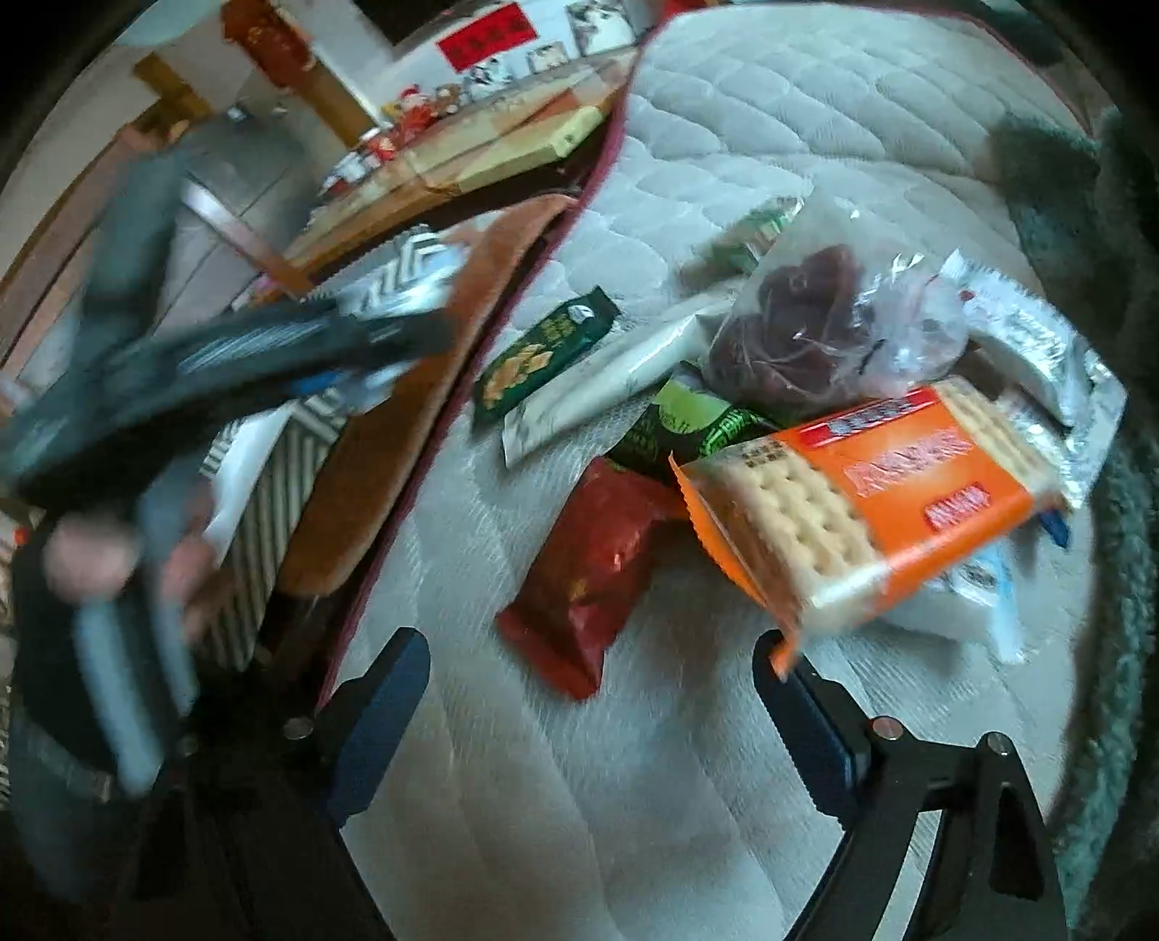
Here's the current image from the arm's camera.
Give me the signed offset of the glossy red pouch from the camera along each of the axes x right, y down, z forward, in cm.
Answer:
0.2, 1.8, 13.8
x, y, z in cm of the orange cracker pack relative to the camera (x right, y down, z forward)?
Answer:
6.0, 0.1, 9.6
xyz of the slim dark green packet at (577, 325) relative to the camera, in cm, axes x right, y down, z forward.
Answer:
-0.3, -9.6, 21.2
